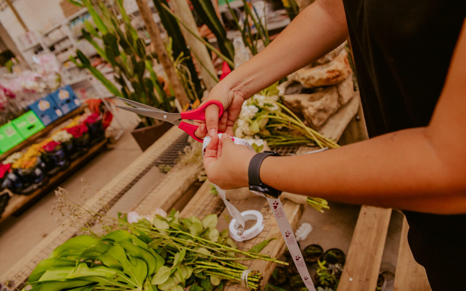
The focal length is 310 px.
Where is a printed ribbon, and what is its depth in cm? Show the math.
Location: (278, 217)
Edges: (206, 136), (314, 290)
Apparent size = √((314 − 206)² + (290 − 136)²) = 188 px
Actual size ≈ 34.1 cm
Distance = focal length × actual size ÷ apparent size = 310 × 34.1 ÷ 188 = 56.2 cm
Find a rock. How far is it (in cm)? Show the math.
Location: (324, 73)
Edges: (289, 79), (349, 65)
Apparent size = √((349 − 289)² + (79 − 65)²) = 62 px
Actual size ≈ 20.2 cm
Distance = focal length × actual size ÷ apparent size = 310 × 20.2 ÷ 62 = 101.0 cm
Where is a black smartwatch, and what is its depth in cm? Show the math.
Location: (256, 175)
Edges: (257, 153), (266, 195)
Apparent size = √((266 − 257)² + (195 − 153)²) = 43 px
Actual size ≈ 5.9 cm
Distance = focal length × actual size ÷ apparent size = 310 × 5.9 ÷ 43 = 42.5 cm
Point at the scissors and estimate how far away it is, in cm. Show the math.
Location: (173, 116)
Edges: (116, 106), (219, 117)
Apparent size = √((219 − 116)² + (117 − 106)²) = 104 px
Actual size ≈ 21.2 cm
Distance = focal length × actual size ÷ apparent size = 310 × 21.2 ÷ 104 = 63.2 cm
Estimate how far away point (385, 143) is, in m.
0.334
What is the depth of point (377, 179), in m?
0.333
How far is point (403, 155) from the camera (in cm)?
32.3
